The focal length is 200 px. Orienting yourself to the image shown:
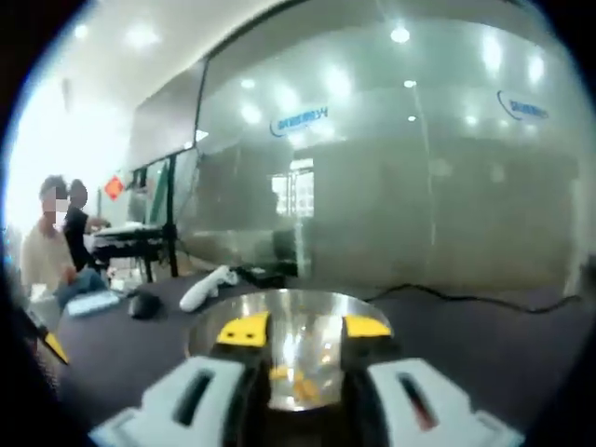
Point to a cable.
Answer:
(447, 298)

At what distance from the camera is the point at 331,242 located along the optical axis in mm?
611

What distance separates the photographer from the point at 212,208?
2.949ft

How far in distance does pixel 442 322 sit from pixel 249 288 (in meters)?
0.485

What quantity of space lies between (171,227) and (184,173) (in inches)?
18.22

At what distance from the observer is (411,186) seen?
461mm

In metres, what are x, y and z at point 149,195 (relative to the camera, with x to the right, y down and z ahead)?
(-1.047, -0.203, 0.993)

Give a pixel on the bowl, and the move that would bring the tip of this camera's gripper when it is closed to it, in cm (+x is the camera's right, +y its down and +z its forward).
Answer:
[214,327], offset (-11.3, 5.9, 5.3)

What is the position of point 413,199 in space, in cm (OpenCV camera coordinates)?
(28.5, -6.8, 46.2)

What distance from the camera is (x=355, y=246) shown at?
0.567 m

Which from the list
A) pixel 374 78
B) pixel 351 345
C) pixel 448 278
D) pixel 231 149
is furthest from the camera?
pixel 231 149

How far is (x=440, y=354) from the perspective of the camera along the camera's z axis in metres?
0.188

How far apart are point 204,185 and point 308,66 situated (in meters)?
0.771

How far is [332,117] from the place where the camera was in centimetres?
55.9

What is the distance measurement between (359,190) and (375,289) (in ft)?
0.938

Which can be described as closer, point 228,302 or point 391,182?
point 228,302

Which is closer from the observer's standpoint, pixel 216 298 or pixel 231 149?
pixel 216 298

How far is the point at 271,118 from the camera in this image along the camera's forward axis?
26.84 inches

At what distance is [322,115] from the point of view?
0.574 m

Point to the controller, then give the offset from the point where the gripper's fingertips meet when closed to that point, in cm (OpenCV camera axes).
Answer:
[207, 286], offset (-24.5, 8.9, 27.9)
